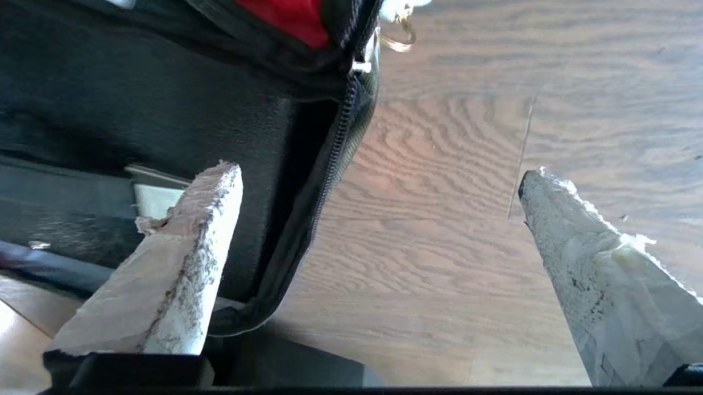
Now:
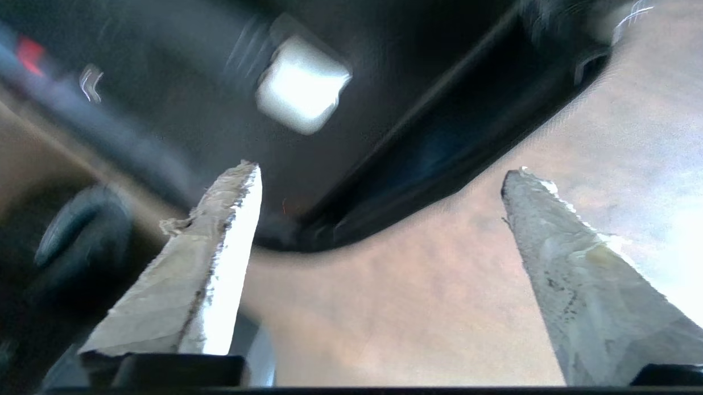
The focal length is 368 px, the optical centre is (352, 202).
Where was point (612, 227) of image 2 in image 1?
[695, 176]
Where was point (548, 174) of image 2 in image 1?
[598, 150]
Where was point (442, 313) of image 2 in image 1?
[539, 313]
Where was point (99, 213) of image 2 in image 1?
hidden
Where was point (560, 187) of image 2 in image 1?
[617, 157]
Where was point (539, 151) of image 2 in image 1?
[579, 132]
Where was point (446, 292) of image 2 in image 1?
[536, 292]
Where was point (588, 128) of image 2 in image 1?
[625, 91]
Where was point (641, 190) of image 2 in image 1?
out of view
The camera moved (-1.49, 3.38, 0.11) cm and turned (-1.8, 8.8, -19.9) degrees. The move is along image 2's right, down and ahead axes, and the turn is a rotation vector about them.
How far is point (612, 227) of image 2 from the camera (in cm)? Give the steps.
Same point in image 1: (695, 176)
Lens distortion: small
With the camera's turn undone = (695, 176) rotated by (1.8, -8.8, 19.9) degrees = (594, 264)
Parallax in y = 264 - 227 = 37 px
Pixels from centre = 264 - 202 = 62 px
Depth = (focal length × move down - pixels from centre × move ahead) / parallax = (368 × 3.38 - 62 × 0.11) / 37 = (1243.84 - 6.82) / 37 = 1237.02 / 37 = 33.4 cm
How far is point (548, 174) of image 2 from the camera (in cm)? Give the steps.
Same point in image 1: (598, 150)
Lens distortion: small
With the camera's turn undone = (598, 150) rotated by (1.8, -8.8, 19.9) degrees = (529, 214)
Parallax in y = 214 - 174 = 40 px
Pixels from centre = 214 - 202 = 12 px
Depth = (focal length × move down - pixels from centre × move ahead) / parallax = (368 × 3.38 - 12 × 0.11) / 40 = (1243.84 - 1.32) / 40 = 1242.52 / 40 = 31.1 cm
